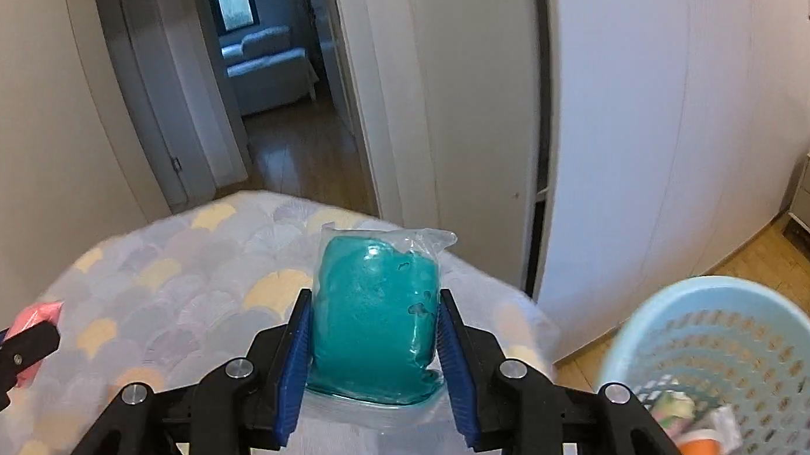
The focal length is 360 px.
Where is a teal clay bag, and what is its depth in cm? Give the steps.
Location: (376, 320)
Edges: (312, 309), (437, 320)
Apparent span = √((437 − 312)² + (320 − 309)²) = 125 px
True span ≈ 4.0 cm
Distance from the camera = focal length × true span / apparent span = 360 × 4.0 / 125 = 11.5 cm
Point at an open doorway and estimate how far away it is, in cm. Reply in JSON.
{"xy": [262, 69], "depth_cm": 328.6}
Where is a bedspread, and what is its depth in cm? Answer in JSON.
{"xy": [175, 297], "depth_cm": 27.8}
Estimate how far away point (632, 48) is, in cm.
38.6
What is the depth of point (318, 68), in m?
3.603
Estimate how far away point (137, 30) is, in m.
1.589
